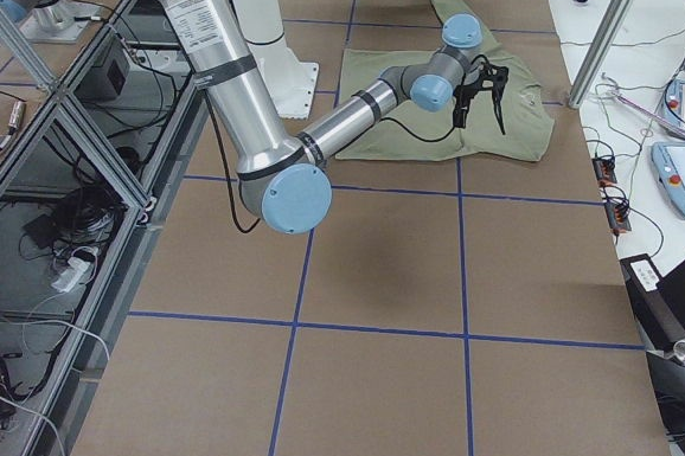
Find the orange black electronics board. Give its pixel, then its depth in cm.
(605, 166), 137.9 cm
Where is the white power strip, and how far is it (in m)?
(68, 280), 1.851 m
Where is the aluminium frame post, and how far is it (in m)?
(619, 13), 1.157 m
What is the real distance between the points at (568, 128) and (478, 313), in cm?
71.4
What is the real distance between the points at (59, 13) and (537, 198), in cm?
187.8
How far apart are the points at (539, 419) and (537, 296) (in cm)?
27.6
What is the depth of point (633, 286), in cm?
111.2
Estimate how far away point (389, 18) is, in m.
1.736
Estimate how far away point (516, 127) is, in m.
1.398
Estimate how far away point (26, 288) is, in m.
1.860
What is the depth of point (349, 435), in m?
0.893
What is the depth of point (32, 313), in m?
1.787
